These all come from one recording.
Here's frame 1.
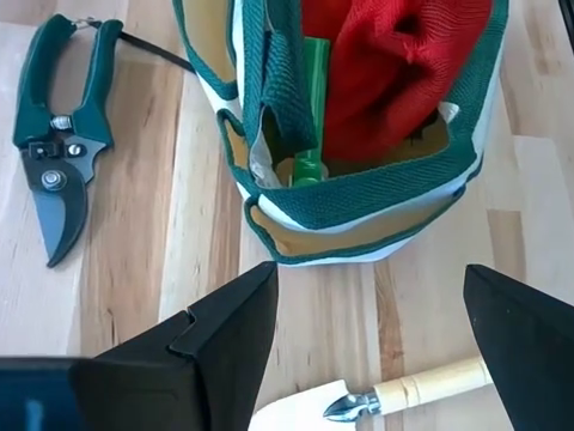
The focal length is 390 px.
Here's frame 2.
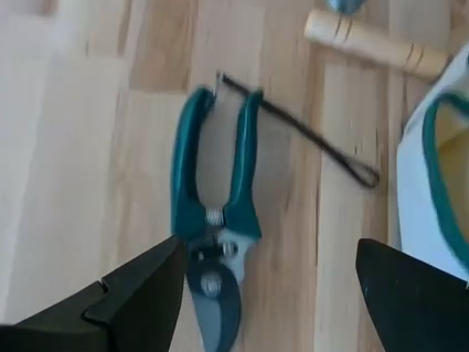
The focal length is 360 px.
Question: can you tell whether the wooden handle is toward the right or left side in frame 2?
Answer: Right.

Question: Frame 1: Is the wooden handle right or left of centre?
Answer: Right.

